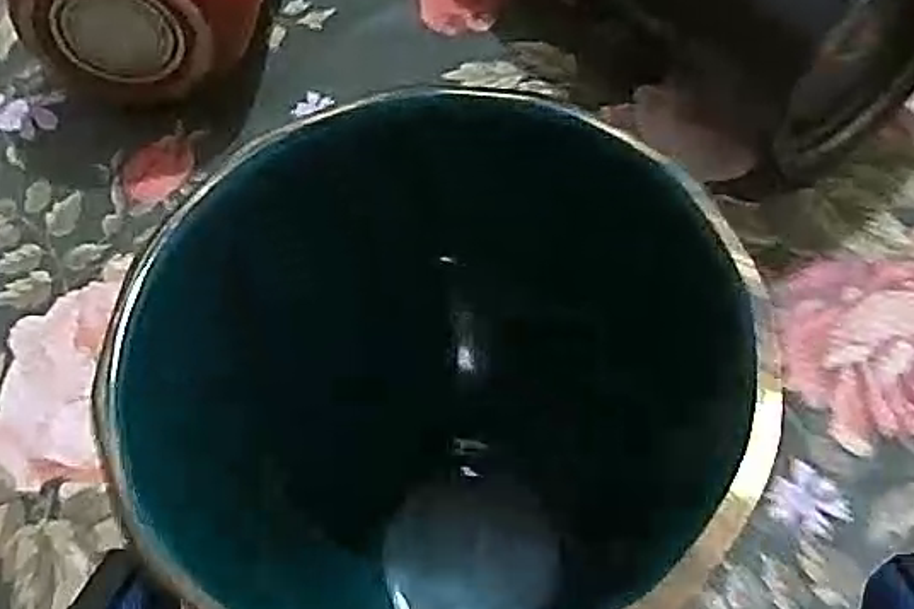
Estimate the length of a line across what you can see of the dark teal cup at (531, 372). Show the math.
Actual size ≈ 7.0 cm
Edge pixels: (107, 472), (766, 317)
Size in pixels = √((766 - 107)² + (472 - 317)²) = 677 px
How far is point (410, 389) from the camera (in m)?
0.157
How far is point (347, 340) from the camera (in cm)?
14.5
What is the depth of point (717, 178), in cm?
22.6
